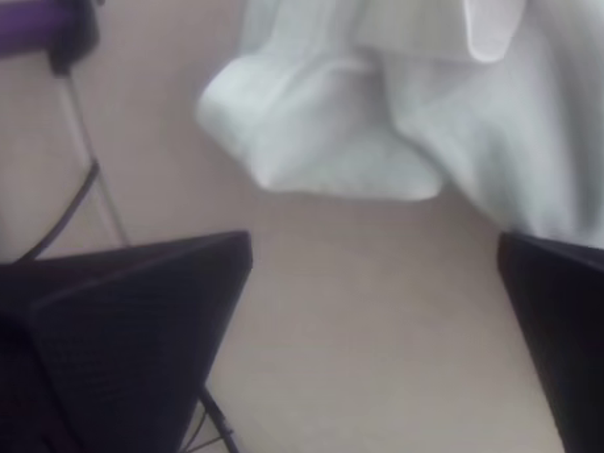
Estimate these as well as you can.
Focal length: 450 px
The actual distance between the surface at (555, 335) and the surface at (207, 45) is close to 6 in.
Measured in 3D, the distance from the surface at (17, 75) to the surface at (545, 195) is 12 in.
The vector from the surface at (238, 228) to the surface at (137, 232) has a length of 3 in.
From the lens, the surface at (545, 195) is about 5 in away.
The surface at (238, 228) has a depth from the camera of 8 in.
Relative to the surface at (353, 69), the surface at (137, 232) is further back by 5 in.
The surface at (555, 335) has a depth from the camera of 3 in.
The surface at (17, 75) sits 10 in from the camera.
